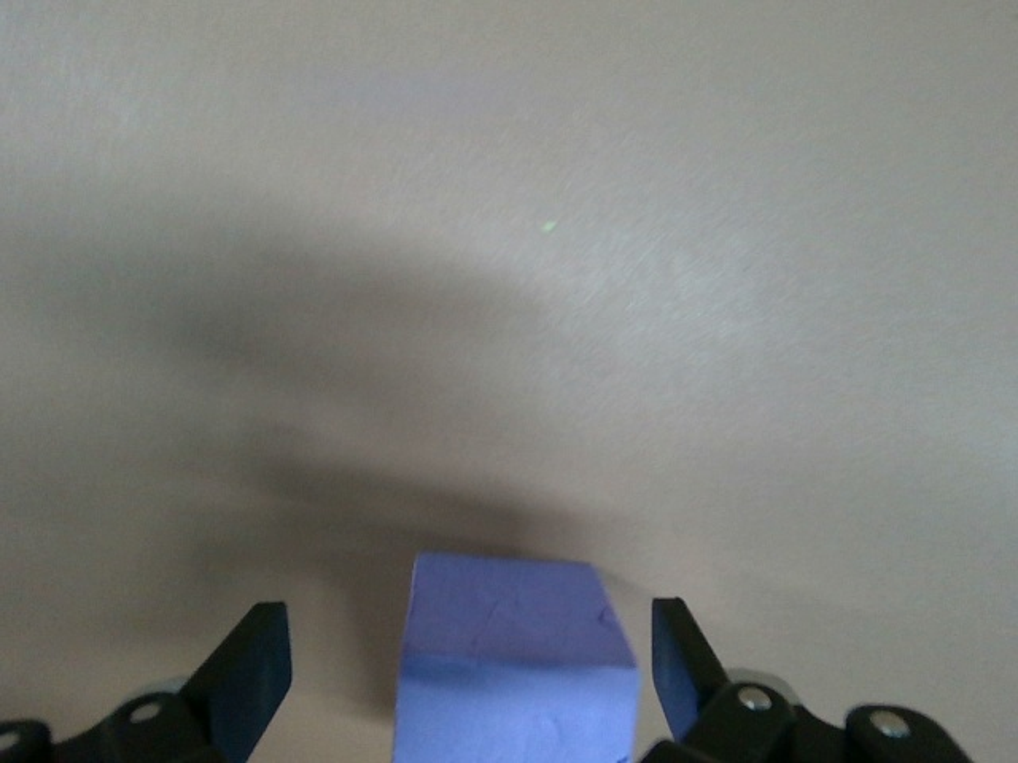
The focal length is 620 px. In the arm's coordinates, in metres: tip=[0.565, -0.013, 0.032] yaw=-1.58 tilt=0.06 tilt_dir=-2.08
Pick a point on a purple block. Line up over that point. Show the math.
Purple block: pixel (517, 668)
Where the gripper would land: (471, 607)
Error right in the image ≈ 0.011 m
Error up in the image ≈ -0.005 m
Image right, in the arm's axes = (cos(yaw), sin(yaw)) = (cos(-1.58), sin(-1.58)) = (-0.009, -1.000)
Image up, in the arm's axes = (-sin(yaw), cos(yaw)) = (1.000, -0.009)
Move = error right * image right + error up * image up = 0.011 * (-0.009, -1.000) + (-0.005) * (1.000, -0.009) = (-0.005, -0.011) m
New position = tip + move = (0.565, -0.013) + (-0.005, -0.011) = (0.560, -0.024) m
Length of the move = sqrt((-0.005)^2 + (-0.011)^2) = 0.012 m
Lined up before the move (within 0.02 m)? 0.012 < 0.02, so yes
